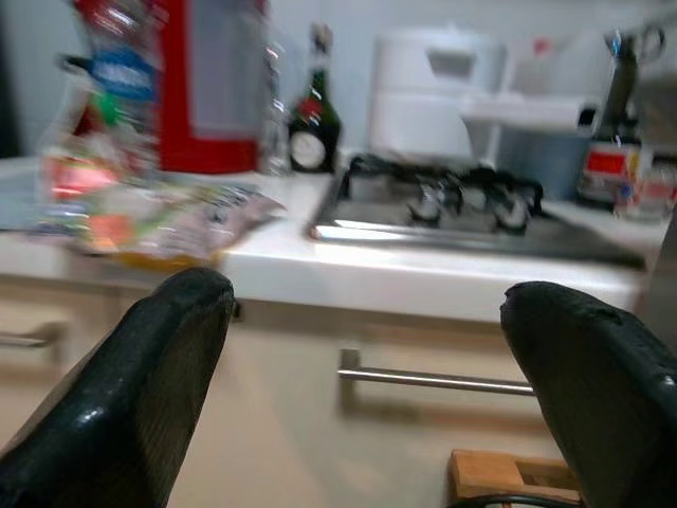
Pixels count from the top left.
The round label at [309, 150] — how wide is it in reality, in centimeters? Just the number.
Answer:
6.4
